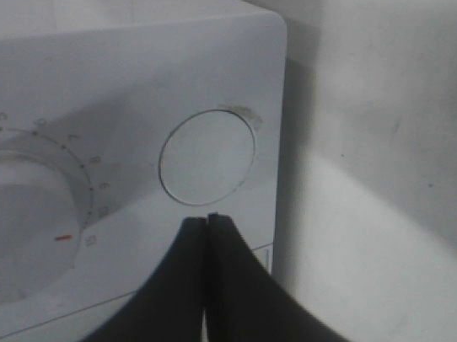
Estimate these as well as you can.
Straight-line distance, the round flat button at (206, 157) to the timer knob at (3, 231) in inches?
2.5 in
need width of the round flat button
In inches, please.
1.4 in
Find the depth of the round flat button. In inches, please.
5.5 in
